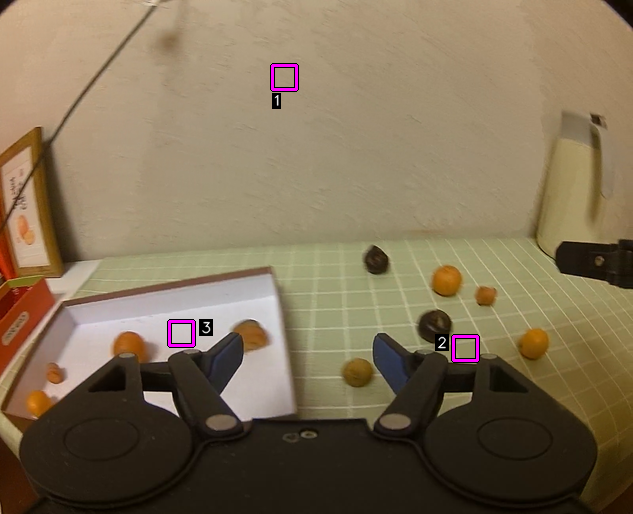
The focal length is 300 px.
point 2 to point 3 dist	32 centimetres.
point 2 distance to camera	27 centimetres.
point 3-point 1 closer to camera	Point 3.
